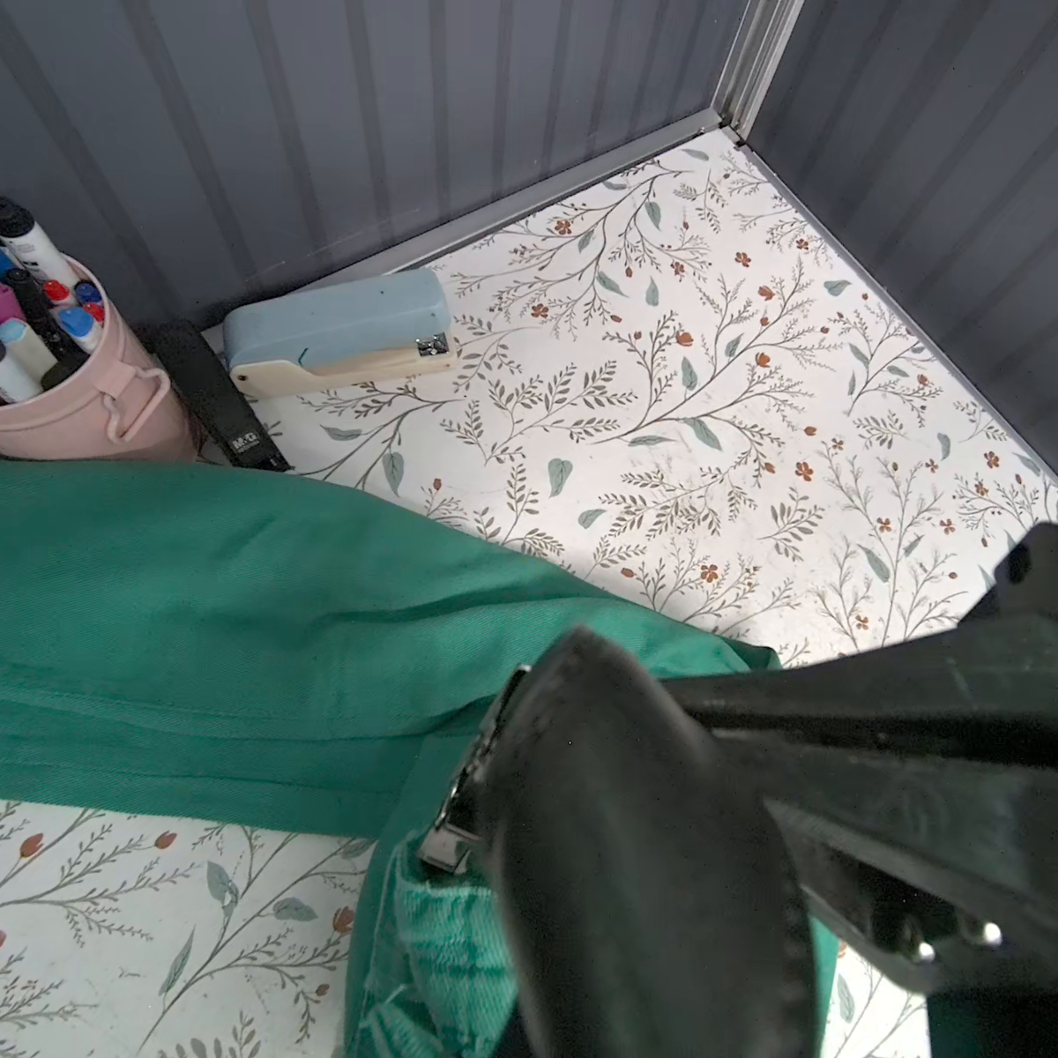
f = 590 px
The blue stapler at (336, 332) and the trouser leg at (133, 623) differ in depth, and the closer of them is the trouser leg.
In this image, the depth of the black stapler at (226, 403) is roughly 37.3 cm.
